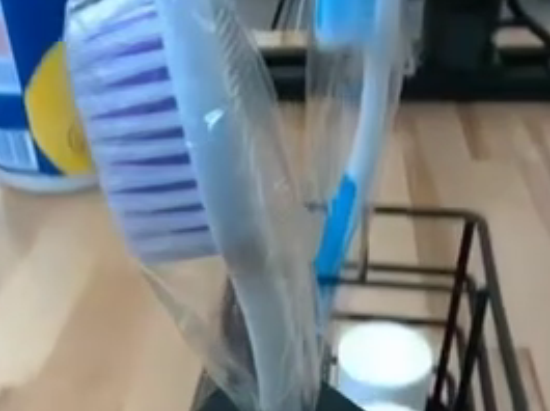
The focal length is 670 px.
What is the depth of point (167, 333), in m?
0.36
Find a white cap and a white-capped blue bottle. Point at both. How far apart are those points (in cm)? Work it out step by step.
White cap: at (385, 353), depth ≈ 17.6 cm
White-capped blue bottle: at (3, 9), depth ≈ 39.2 cm
Gap in the image plane ≈ 24.7 cm
Depth gap = 39.2 − 17.6 = 21.6 cm
Total distance = √(gap in the image plane² + depth gap²) = √(24.7² + 21.6²) = 32.8 cm
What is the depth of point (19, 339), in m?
0.37
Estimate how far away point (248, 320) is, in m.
0.09
